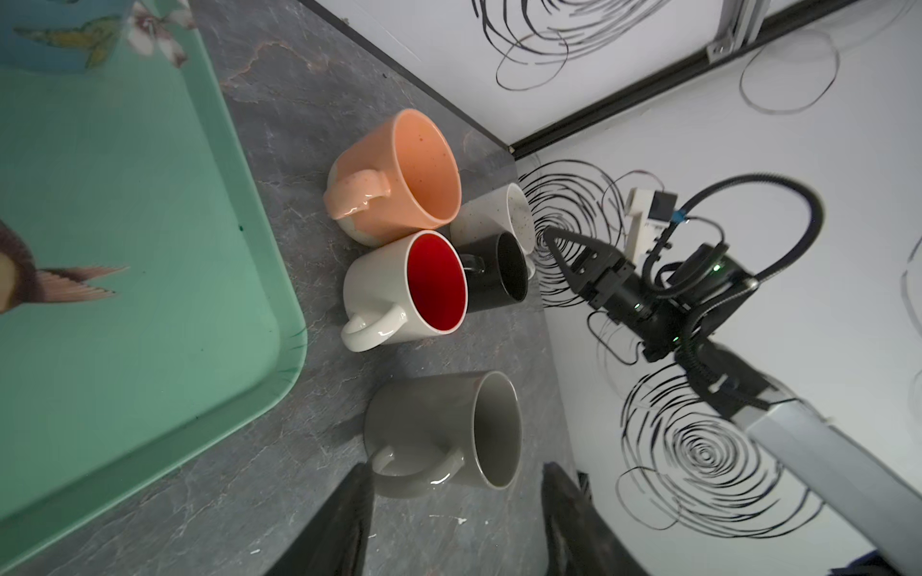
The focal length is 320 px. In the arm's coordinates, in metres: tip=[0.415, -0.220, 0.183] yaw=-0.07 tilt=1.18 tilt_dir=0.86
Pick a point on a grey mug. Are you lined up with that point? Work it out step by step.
Grey mug: pixel (429, 428)
Going straight down, the gripper lands at: (202, 455)
Gap right in the image ~ 0.110 m
Gap up in the image ~ 0.013 m
Image right, in the arm's axes = (cos(yaw), sin(yaw)) = (cos(-0.07), sin(-0.07)) = (0.998, -0.070)
Image up, in the arm's axes = (-sin(yaw), cos(yaw)) = (0.070, 0.998)
Move = gap right * image right + gap up * image up = 0.110 * (0.998, -0.070) + 0.013 * (0.070, 0.998) = (0.111, 0.005) m
Target = tip + move = (0.415, -0.220) + (0.111, 0.005) = (0.526, -0.215) m
Distance to move = sqrt(0.111**2 + 0.005**2) = 0.111 m
Lined up (within 0.02 m)? 0.111 >= 0.02, so no
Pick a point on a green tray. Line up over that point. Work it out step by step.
Green tray: pixel (125, 250)
Going straight down, the gripper lands at: (202, 455)
Gap right in the image ~ -0.060 m
Gap up in the image ~ 0.097 m
Image right, in the arm's axes = (cos(yaw), sin(yaw)) = (cos(-0.07), sin(-0.07)) = (0.998, -0.070)
Image up, in the arm's axes = (-sin(yaw), cos(yaw)) = (0.070, 0.998)
Move = gap right * image right + gap up * image up = -0.060 * (0.998, -0.070) + 0.097 * (0.070, 0.998) = (-0.053, 0.101) m
Target = tip + move = (0.415, -0.220) + (-0.053, 0.101) = (0.362, -0.119) m
Distance to move = sqrt((-0.053)**2 + 0.101**2) = 0.114 m
Already lined up (within 0.02 m)? 0.114 >= 0.02, so no
